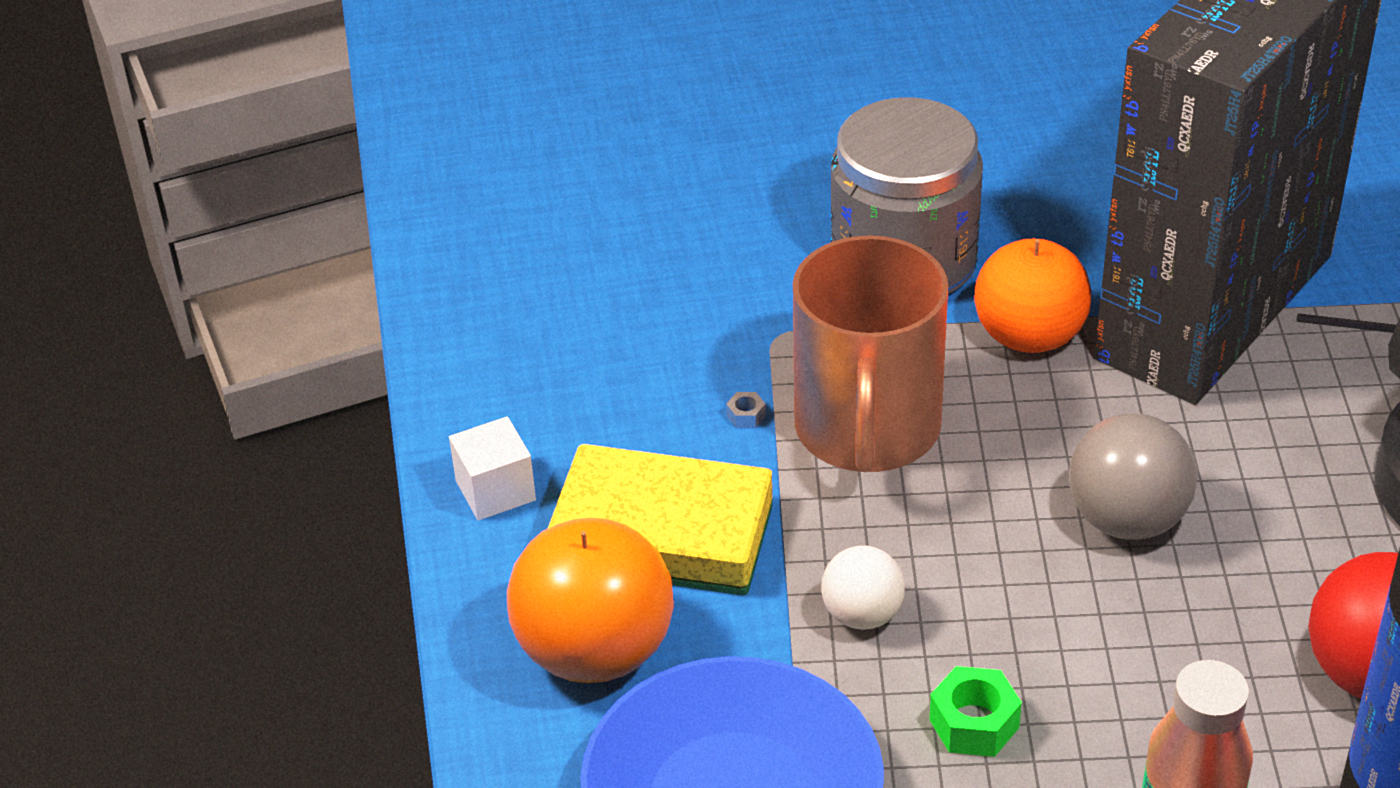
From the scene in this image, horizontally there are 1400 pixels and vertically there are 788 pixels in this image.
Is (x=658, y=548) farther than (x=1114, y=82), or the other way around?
(x=1114, y=82)

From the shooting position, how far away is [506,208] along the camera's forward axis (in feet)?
4.791

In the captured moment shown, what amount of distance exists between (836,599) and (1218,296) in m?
0.278

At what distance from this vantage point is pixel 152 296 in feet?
8.970

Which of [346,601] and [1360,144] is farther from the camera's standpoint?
[346,601]

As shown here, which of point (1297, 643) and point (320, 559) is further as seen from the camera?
point (320, 559)

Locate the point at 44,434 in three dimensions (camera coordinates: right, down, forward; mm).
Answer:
(-729, 45, 2568)

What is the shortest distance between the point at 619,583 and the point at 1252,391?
408 mm

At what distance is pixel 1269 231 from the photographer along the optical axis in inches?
50.38

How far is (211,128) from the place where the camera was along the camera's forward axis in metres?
2.321

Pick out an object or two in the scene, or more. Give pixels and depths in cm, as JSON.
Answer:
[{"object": "jar", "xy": [910, 180], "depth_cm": 131.4}, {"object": "box", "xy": [1226, 178], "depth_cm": 119.4}]

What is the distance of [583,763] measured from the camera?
43.53 inches

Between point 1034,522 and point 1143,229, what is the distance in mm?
170

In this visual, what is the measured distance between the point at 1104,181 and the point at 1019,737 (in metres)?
0.452

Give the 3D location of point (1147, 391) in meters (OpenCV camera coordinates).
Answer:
(0.255, -0.001, 1.314)

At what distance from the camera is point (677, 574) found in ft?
3.981

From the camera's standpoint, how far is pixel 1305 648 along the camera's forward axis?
1172 mm

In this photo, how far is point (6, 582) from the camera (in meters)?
2.406
